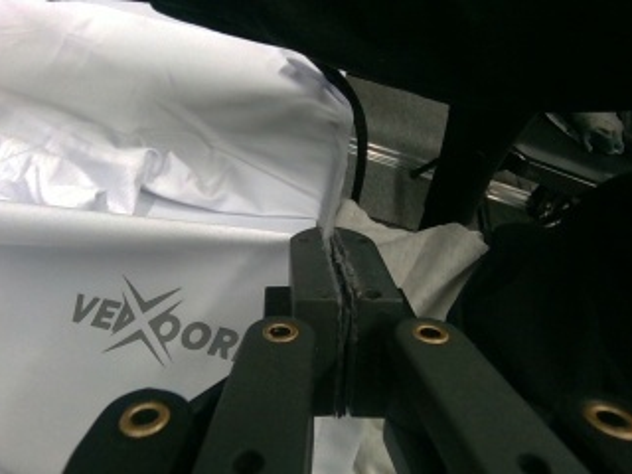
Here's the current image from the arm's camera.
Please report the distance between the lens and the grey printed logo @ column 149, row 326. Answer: 0.175 metres.
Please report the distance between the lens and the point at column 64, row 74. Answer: 0.283 metres.
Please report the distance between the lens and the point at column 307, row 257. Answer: 0.103 metres.
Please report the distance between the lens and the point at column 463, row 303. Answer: 0.281 metres.
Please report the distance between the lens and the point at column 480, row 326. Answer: 0.264 metres.
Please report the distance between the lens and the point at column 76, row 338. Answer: 0.168 metres.
